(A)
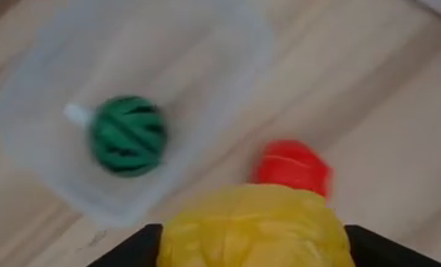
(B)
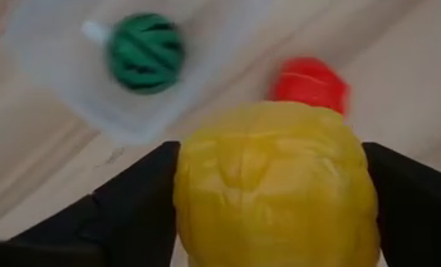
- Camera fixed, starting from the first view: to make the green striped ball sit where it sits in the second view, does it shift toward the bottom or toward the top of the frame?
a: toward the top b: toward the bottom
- a
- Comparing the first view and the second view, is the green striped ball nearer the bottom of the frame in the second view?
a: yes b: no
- b
